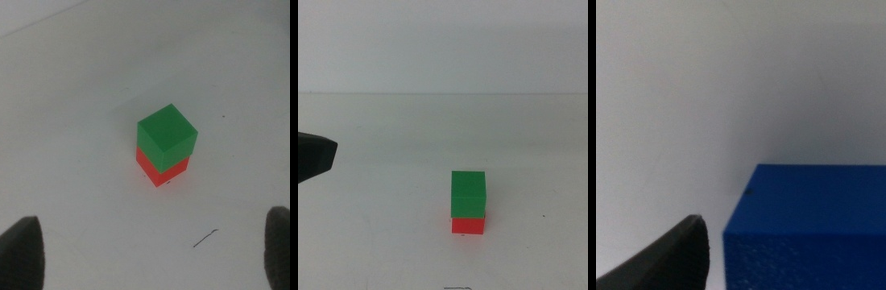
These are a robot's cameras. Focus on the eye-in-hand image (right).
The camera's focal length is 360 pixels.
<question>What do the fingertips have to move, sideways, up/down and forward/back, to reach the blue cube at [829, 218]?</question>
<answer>Right 2 mm, up 23 mm, back 22 mm.</answer>
